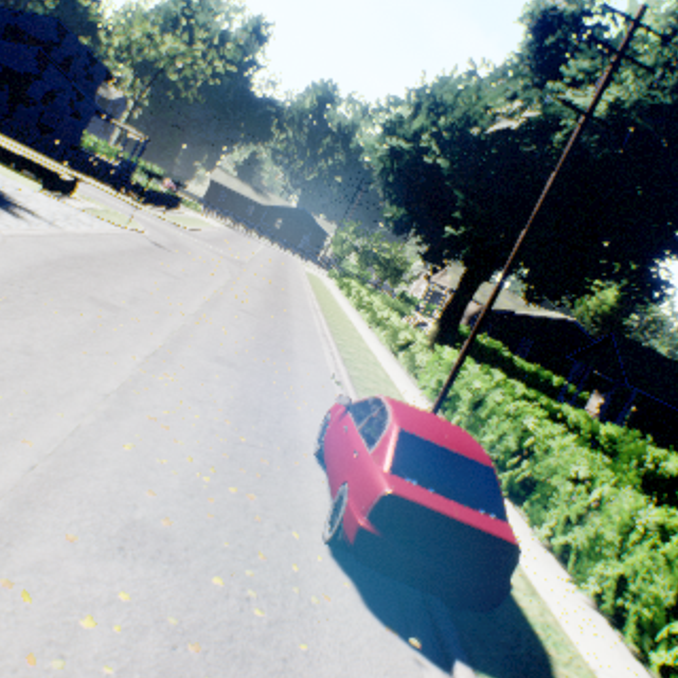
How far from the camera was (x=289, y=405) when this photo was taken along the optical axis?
13.2 m

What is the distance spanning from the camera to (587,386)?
5939 cm

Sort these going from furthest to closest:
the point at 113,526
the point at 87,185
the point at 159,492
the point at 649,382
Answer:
the point at 87,185, the point at 649,382, the point at 159,492, the point at 113,526

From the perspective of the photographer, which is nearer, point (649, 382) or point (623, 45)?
point (623, 45)

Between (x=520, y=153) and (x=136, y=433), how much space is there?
2909cm

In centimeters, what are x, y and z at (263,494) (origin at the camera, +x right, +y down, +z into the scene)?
(-94, 189, 847)

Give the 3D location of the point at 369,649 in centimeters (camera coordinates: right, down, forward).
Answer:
(26, 279, 636)

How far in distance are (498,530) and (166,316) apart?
1001cm

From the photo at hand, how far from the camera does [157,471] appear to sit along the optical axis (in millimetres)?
7587

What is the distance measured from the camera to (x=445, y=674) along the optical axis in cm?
664

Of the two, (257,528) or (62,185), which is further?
(62,185)

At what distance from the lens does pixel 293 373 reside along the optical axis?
53.3 feet

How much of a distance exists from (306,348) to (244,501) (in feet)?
42.4

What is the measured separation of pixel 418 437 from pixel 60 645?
4.70 meters

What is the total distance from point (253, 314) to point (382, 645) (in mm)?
16277

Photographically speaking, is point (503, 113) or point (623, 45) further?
point (503, 113)

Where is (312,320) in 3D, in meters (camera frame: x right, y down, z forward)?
(-1.16, -0.84, 28.58)

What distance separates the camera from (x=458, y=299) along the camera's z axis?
144ft

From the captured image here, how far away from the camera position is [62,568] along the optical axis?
17.0 feet

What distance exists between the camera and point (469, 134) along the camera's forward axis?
33795mm

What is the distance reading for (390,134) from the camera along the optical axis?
40.6m

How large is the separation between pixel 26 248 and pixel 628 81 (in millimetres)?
27433

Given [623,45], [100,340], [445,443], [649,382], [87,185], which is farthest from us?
[87,185]
